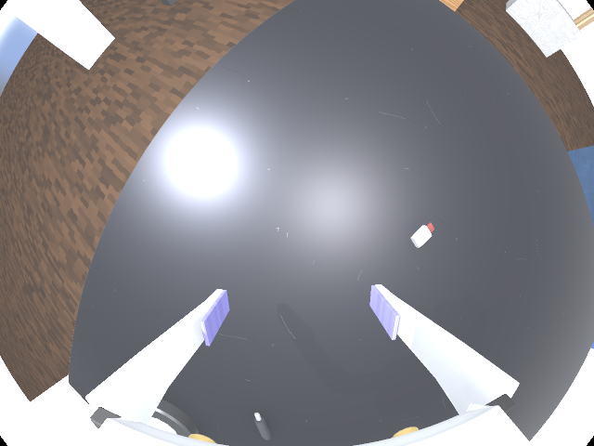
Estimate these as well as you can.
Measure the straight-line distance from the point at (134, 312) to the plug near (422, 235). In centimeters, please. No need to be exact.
About 29 centimetres.

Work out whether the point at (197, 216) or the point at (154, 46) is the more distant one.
The point at (154, 46).

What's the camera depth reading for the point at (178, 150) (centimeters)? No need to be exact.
About 18 centimetres.

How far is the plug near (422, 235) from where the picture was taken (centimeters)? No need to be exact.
About 18 centimetres.

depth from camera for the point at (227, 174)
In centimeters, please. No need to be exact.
About 18 centimetres.

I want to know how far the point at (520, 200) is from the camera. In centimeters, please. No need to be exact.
About 19 centimetres.

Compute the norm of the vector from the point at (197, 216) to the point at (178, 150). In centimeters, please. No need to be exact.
About 6 centimetres.

